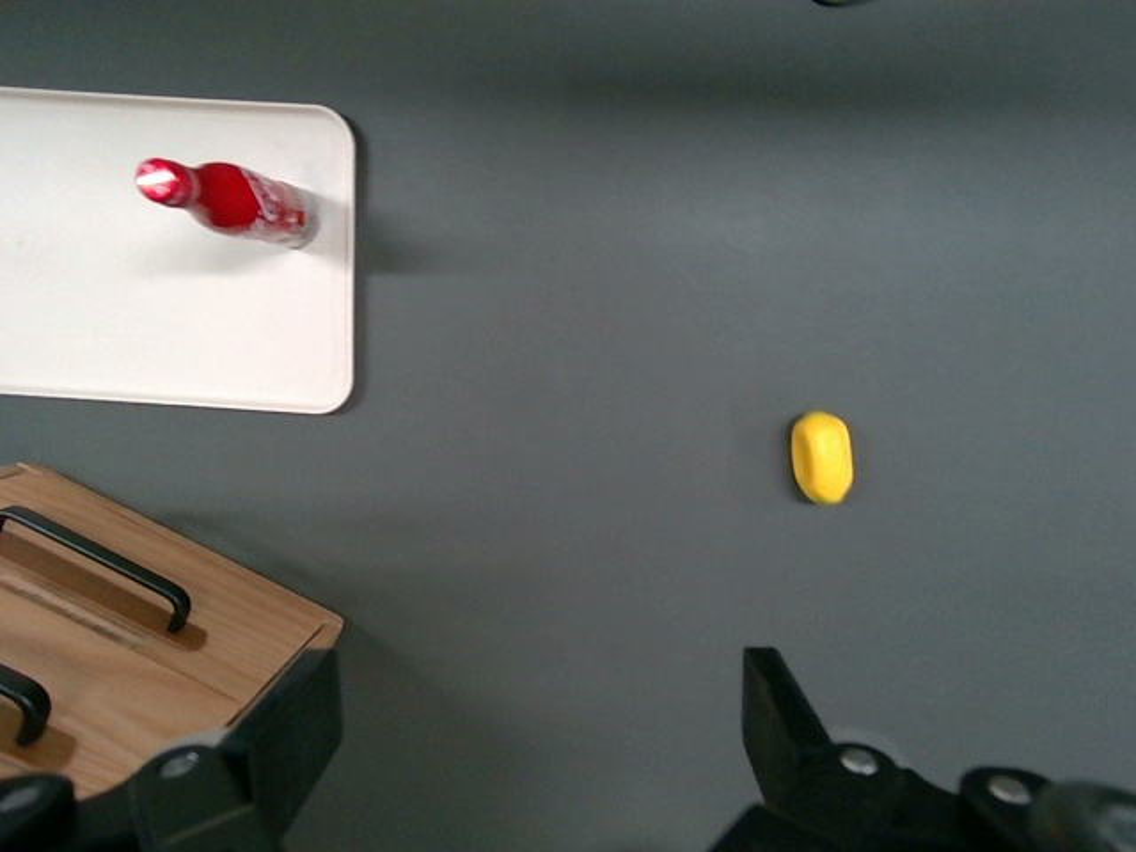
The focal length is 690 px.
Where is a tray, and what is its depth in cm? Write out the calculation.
Location: (132, 306)
Edge pixels: (167, 403), (184, 100)
Span in the image = sqrt((184 - 167)^2 + (403 - 100)^2) = 303 px
Actual span ≈ 26.9 cm
Distance from the camera = focal length * actual span / span in the image = 690 * 26.9 / 303 = 61.3 cm
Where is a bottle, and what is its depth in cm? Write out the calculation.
Location: (226, 196)
Edge pixels: (216, 229), (237, 165)
Span in the image = sqrt((237 - 216)^2 + (229 - 165)^2) = 67 px
Actual span ≈ 4.8 cm
Distance from the camera = focal length * actual span / span in the image = 690 * 4.8 / 67 = 49.4 cm
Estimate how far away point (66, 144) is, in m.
0.60
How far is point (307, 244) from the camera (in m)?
0.60
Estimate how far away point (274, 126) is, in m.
0.59
